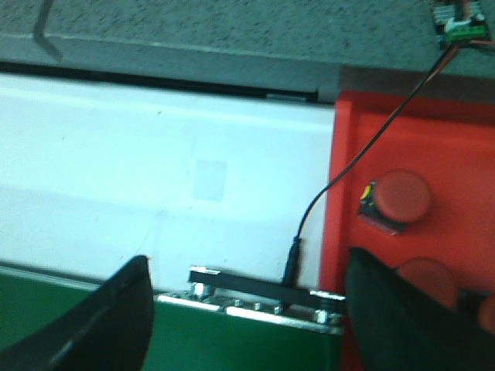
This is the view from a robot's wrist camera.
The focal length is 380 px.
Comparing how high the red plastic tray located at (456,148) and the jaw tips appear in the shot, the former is higher.
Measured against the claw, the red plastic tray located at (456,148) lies right.
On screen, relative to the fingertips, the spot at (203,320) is lower.
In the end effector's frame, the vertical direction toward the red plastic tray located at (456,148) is down.
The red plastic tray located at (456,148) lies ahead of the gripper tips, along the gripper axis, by 0.225 m.
